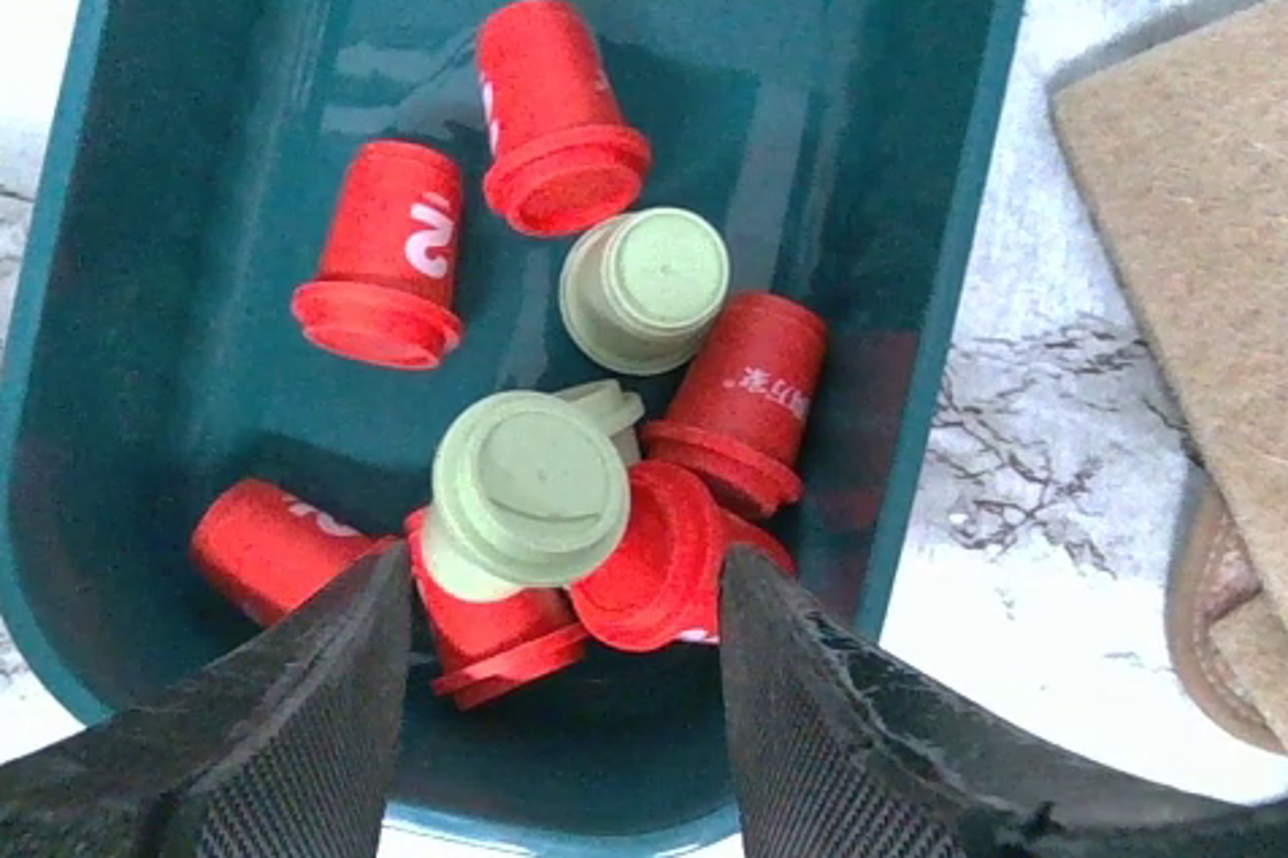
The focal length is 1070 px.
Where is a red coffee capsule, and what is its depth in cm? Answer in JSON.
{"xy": [377, 299], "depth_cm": 21.6}
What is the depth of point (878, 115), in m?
0.24
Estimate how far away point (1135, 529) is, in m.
0.26
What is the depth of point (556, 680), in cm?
24.9
